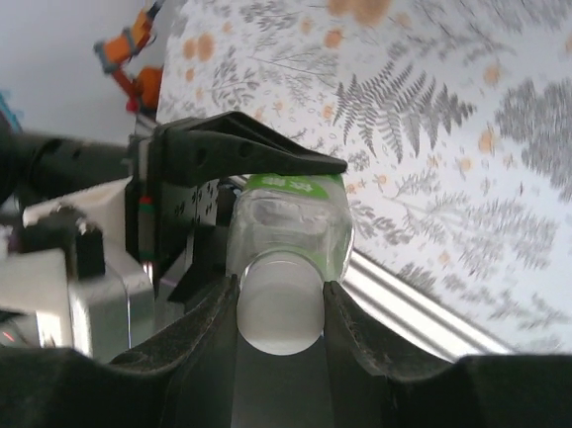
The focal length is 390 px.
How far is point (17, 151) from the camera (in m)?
0.184
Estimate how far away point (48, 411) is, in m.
0.035
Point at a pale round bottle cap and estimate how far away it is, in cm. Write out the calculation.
Position in the image: (280, 297)
Edges: (280, 252), (280, 355)
Size in the image = 355 − 252 = 103 px
Actual size ≈ 3.7 cm
Depth = focal length × actual size / size in the image = 390 × 3.7 / 103 = 14.0 cm
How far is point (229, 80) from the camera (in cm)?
56.9
